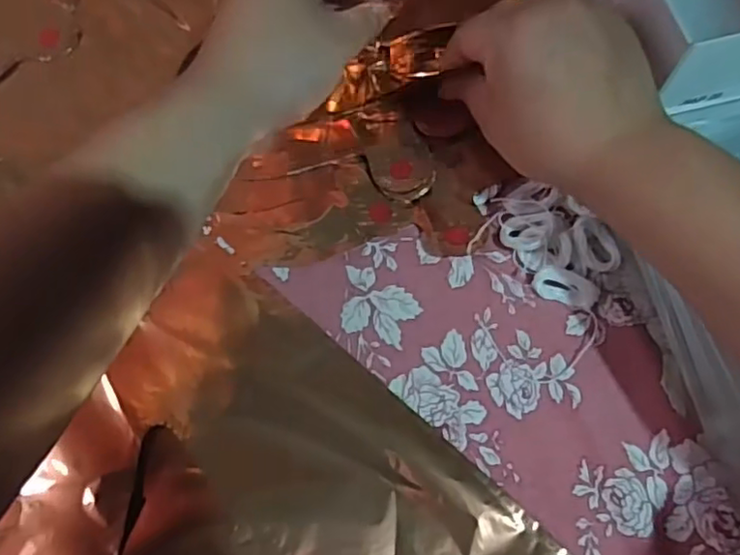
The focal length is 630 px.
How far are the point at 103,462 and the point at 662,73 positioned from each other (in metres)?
0.406

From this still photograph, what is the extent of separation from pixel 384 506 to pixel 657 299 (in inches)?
8.12

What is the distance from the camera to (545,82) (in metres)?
0.319

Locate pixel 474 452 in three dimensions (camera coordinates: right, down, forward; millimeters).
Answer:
(61, 102, 363)

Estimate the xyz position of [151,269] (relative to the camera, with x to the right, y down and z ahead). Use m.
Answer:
(-0.101, -0.004, 0.290)

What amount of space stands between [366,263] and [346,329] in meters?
0.045

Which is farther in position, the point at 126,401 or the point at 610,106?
the point at 126,401

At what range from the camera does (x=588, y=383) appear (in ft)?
1.212

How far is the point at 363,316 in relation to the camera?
390 millimetres

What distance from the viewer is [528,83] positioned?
32.3 cm

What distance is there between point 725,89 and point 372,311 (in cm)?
27.5

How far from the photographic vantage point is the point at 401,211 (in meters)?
0.409

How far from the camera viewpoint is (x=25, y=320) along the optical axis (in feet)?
0.811

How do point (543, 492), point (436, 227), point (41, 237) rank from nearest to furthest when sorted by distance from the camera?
point (41, 237)
point (543, 492)
point (436, 227)

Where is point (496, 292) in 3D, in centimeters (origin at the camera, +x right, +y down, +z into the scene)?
(7.9, 0.9, 39.2)

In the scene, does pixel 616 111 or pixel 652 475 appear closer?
pixel 616 111

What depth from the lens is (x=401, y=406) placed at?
0.371 m

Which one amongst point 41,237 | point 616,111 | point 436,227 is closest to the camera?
point 41,237

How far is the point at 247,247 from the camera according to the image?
0.405 meters

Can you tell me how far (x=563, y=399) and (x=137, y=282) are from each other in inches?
9.67

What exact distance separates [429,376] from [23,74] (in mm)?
351

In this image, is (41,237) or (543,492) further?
(543,492)

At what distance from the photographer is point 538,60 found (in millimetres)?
319
